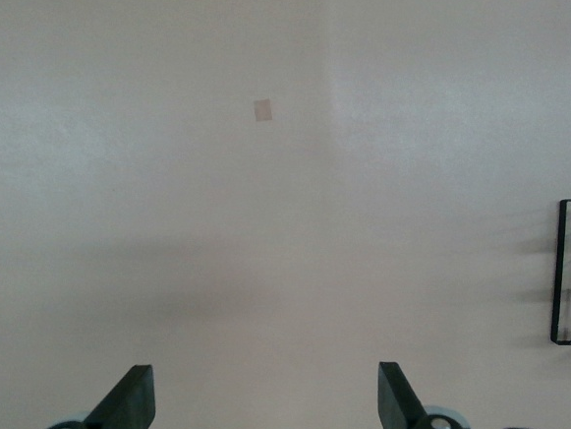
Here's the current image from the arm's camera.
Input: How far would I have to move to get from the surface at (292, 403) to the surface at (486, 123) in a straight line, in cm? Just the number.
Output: 52.4
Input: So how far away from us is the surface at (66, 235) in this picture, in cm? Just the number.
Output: 58.3
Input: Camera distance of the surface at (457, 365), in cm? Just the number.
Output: 58.9
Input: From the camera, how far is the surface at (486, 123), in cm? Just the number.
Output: 55.2
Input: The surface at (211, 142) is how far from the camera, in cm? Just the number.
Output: 56.4
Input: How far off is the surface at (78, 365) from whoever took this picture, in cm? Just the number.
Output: 60.2
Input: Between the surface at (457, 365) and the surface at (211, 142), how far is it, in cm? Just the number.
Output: 51.5
